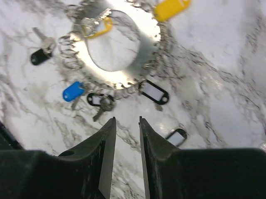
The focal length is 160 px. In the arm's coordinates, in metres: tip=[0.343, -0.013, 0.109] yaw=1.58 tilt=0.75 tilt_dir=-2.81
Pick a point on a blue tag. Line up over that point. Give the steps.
Blue tag: at (73, 91)
Spot straight below the gripper: (148, 102)
Gap right in the image ≈ -0.125 m
Gap up in the image ≈ 0.014 m
Image right, in the arm's axes = (cos(yaw), sin(yaw)) = (cos(1.58), sin(1.58)) = (-0.009, 1.000)
Image up, in the arm's axes = (-sin(yaw), cos(yaw)) = (-1.000, -0.009)
Move = gap right · image right + gap up · image up = -0.125 · (-0.009, 1.000) + 0.014 · (-1.000, -0.009) = (-0.013, -0.125) m
Target = tip + move = (0.343, -0.013) + (-0.013, -0.125) = (0.330, -0.138) m
Distance to move = √((-0.013)² + (-0.125)²) = 0.126 m
Already lined up (within 0.02 m)? 0.126 ≥ 0.02, so no
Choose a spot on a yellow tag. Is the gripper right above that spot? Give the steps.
Yellow tag: at (171, 8)
Spot straight below the gripper: (148, 102)
Gap right in the image ≈ 0.030 m
Gap up in the image ≈ 0.125 m
Image right, in the arm's axes = (cos(yaw), sin(yaw)) = (cos(1.58), sin(1.58)) = (-0.009, 1.000)
Image up, in the arm's axes = (-sin(yaw), cos(yaw)) = (-1.000, -0.009)
Move = gap right · image right + gap up · image up = 0.030 · (-0.009, 1.000) + 0.125 · (-1.000, -0.009) = (-0.125, 0.029) m
Target = tip + move = (0.343, -0.013) + (-0.125, 0.029) = (0.218, 0.016) m
Distance to move = √((-0.125)² + 0.029²) = 0.128 m
Lined up (within 0.02 m)? 0.128 ≥ 0.02, so no
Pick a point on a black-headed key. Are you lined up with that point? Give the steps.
Black-headed key: at (39, 56)
Spot straight below the gripper: (148, 102)
Gap right in the image ≈ -0.190 m
Gap up in the image ≈ 0.073 m
Image right, in the arm's axes = (cos(yaw), sin(yaw)) = (cos(1.58), sin(1.58)) = (-0.009, 1.000)
Image up, in the arm's axes = (-sin(yaw), cos(yaw)) = (-1.000, -0.009)
Move = gap right · image right + gap up · image up = -0.190 · (-0.009, 1.000) + 0.073 · (-1.000, -0.009) = (-0.071, -0.191) m
Target = tip + move = (0.343, -0.013) + (-0.071, -0.191) = (0.272, -0.204) m
Distance to move = √((-0.071)² + (-0.191)²) = 0.204 m
Lined up (within 0.02 m)? 0.204 ≥ 0.02, so no
